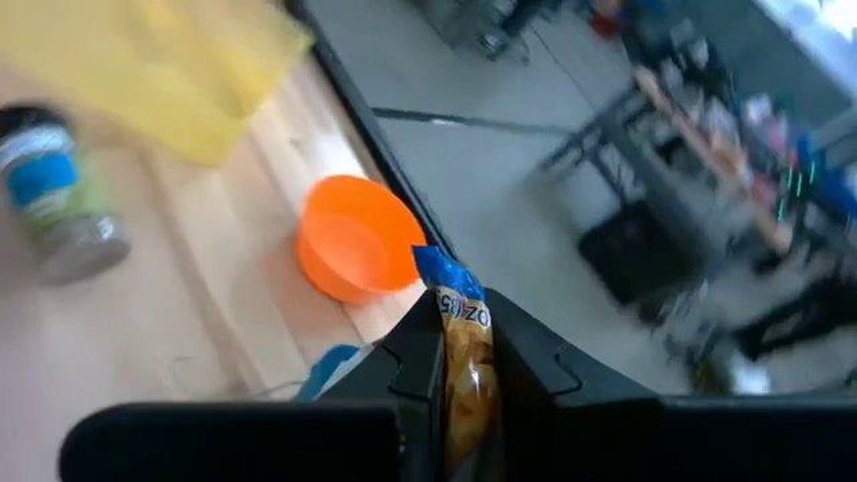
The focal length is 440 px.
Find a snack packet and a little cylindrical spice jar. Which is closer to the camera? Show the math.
Snack packet: at (472, 376), depth ≈ 7.8 cm
Little cylindrical spice jar: at (72, 226), depth ≈ 24.1 cm
Comparison: 7.8 < 24.1
Closer: snack packet
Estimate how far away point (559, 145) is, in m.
3.48
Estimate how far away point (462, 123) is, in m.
2.75
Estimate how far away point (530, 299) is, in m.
2.15
